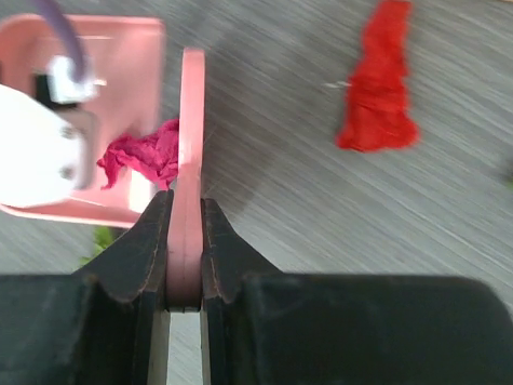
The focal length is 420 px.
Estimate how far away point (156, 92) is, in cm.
29.6
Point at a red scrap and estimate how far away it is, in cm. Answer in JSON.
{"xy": [378, 123], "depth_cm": 24.4}
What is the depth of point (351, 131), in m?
0.250
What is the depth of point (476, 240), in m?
0.247
